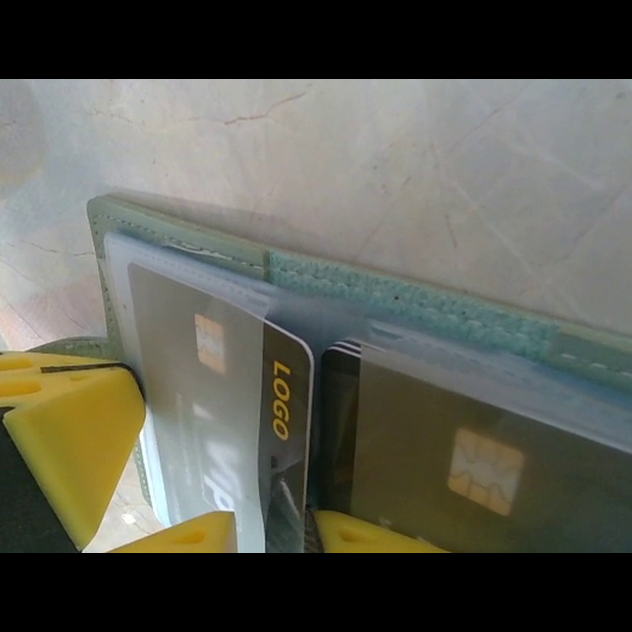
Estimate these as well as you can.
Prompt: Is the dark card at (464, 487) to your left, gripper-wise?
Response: No

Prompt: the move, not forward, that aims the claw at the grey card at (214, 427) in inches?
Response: Left: 0.5 in and up: 0.5 in

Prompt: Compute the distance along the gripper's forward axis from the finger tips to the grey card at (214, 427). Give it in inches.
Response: 0.7 in

